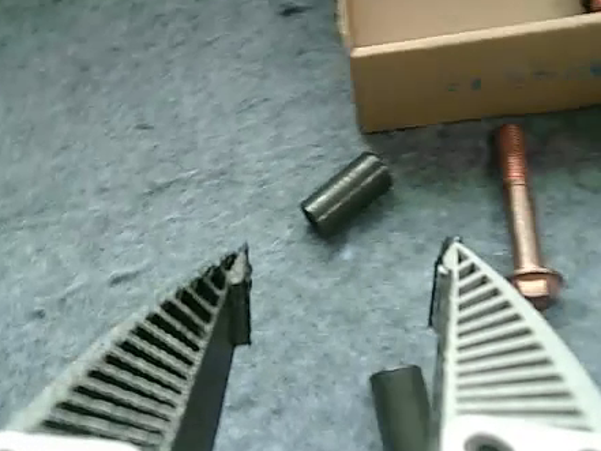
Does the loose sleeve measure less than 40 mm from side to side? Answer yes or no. yes
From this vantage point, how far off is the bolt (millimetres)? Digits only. 222
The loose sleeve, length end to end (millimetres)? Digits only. 37
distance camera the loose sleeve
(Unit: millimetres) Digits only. 234
